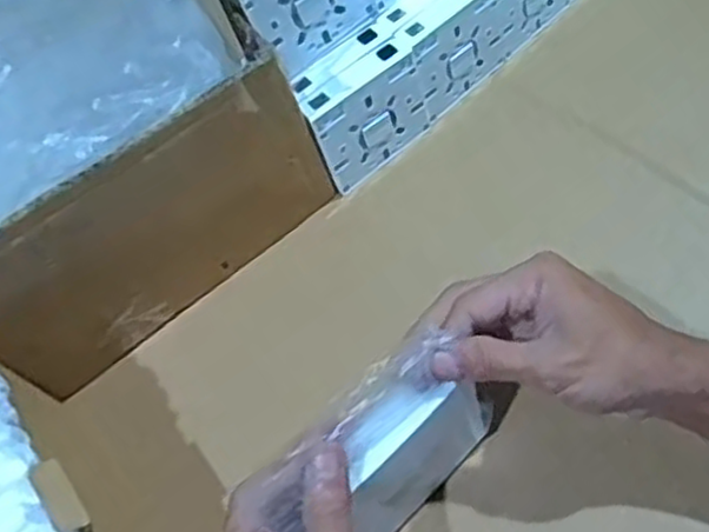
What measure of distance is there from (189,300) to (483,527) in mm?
239

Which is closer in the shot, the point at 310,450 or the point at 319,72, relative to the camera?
the point at 310,450

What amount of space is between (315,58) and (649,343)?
30.0cm

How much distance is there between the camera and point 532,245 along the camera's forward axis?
53.9 centimetres

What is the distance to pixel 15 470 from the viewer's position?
1.431ft

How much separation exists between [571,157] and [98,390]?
34.4cm

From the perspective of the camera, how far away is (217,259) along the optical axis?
0.555 metres

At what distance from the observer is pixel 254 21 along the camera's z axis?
19.29 inches

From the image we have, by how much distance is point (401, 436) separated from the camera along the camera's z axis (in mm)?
397

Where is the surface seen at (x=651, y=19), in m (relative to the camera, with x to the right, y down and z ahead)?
(0.248, -0.207, 0.603)

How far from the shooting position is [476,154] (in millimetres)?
581

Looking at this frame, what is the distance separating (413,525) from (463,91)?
31.4 cm

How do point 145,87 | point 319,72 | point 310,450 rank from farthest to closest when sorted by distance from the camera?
point 319,72, point 145,87, point 310,450

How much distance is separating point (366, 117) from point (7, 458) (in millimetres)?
276

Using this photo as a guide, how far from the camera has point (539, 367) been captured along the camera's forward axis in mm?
371

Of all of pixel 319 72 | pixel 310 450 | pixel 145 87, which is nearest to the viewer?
pixel 310 450

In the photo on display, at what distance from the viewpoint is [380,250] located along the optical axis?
0.560 meters

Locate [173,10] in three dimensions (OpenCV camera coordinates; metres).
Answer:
(-0.101, -0.150, 0.471)

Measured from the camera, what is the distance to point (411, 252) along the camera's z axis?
557mm

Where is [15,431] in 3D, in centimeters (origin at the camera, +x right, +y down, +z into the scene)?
(-15.5, 7.5, 44.1)

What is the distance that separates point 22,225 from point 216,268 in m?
0.139

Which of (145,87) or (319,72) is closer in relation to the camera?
(145,87)
